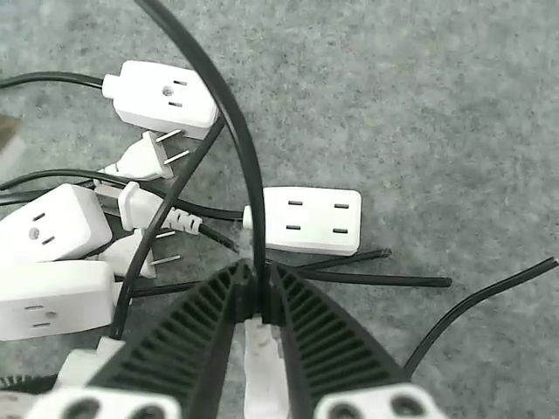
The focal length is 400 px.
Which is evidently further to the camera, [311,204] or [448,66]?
[448,66]

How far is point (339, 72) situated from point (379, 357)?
0.569 feet

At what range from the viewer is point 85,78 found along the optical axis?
0.218 m

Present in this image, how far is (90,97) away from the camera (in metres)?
0.220

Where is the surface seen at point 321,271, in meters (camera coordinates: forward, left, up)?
(0.197, -0.023, -0.033)

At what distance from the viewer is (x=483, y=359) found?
0.626 feet

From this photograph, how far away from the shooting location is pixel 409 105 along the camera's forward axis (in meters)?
0.218

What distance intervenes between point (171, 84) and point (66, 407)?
159 millimetres

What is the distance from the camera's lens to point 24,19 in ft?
0.761

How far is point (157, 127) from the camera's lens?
205 mm

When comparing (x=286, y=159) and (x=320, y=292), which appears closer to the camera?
(x=320, y=292)

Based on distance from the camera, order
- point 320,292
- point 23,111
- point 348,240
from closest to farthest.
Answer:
point 320,292 → point 348,240 → point 23,111

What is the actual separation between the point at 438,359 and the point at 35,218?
199 mm

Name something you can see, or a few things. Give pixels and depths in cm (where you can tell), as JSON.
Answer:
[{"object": "loose two-prong plug", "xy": [132, 161], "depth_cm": 19.7}, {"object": "black cable", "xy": [223, 105]}]

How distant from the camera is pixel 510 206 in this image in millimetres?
206

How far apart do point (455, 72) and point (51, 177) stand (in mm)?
227

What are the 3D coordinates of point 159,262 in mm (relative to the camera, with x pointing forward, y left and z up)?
(201, 59, -29)

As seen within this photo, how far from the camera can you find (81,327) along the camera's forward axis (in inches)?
7.08
